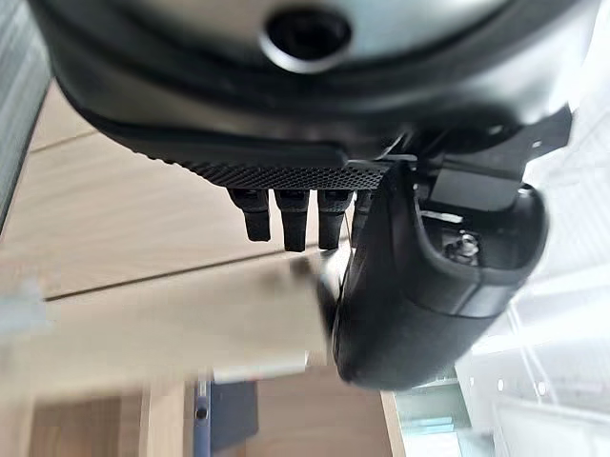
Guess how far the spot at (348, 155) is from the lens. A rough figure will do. around 6 cm
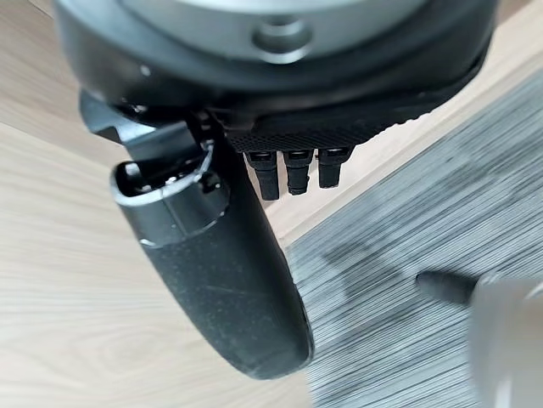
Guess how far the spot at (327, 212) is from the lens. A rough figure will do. around 66 cm
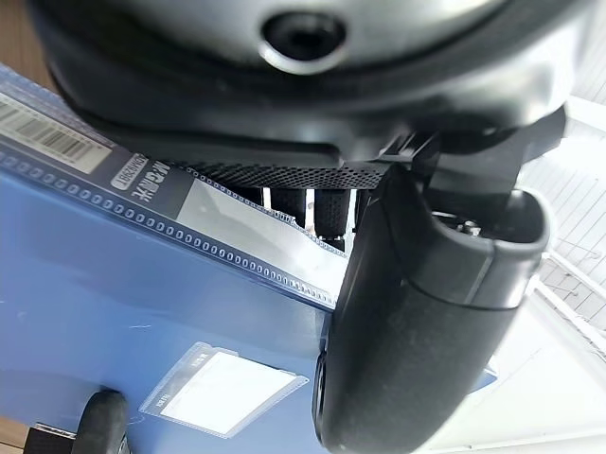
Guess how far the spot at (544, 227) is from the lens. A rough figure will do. around 6 cm
